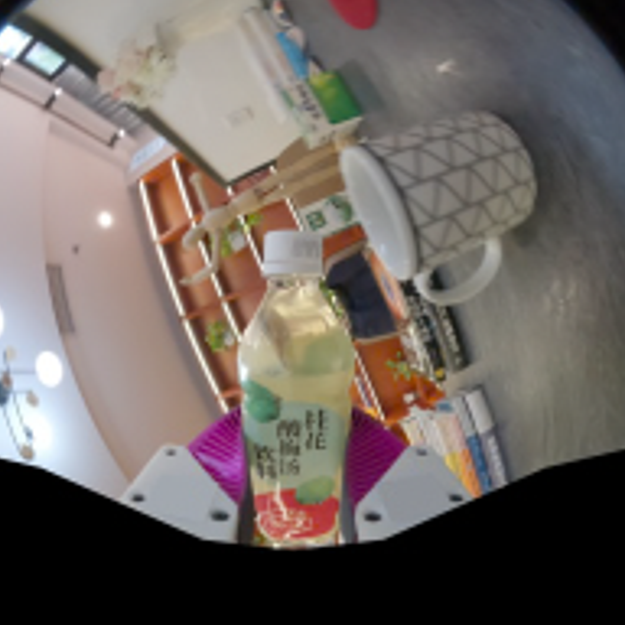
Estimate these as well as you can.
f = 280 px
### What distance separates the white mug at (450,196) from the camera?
The estimated depth of the white mug at (450,196) from the camera is 0.107 m.

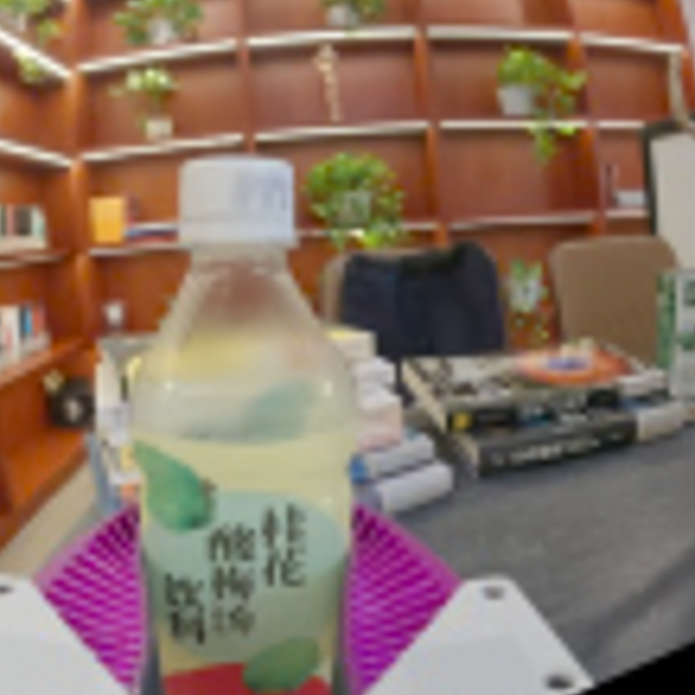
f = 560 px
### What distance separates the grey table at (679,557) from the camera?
The estimated depth of the grey table at (679,557) from the camera is 0.267 m.

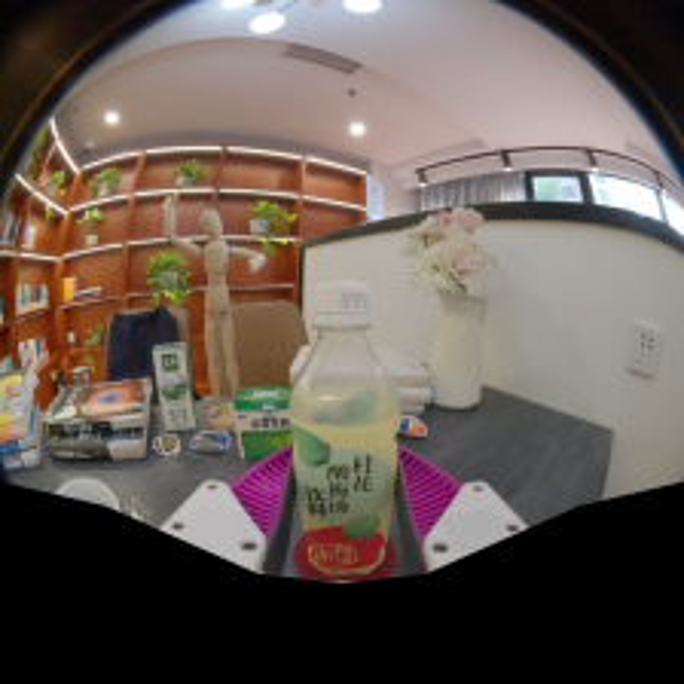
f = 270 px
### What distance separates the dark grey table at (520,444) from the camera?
The estimated depth of the dark grey table at (520,444) from the camera is 0.321 m.

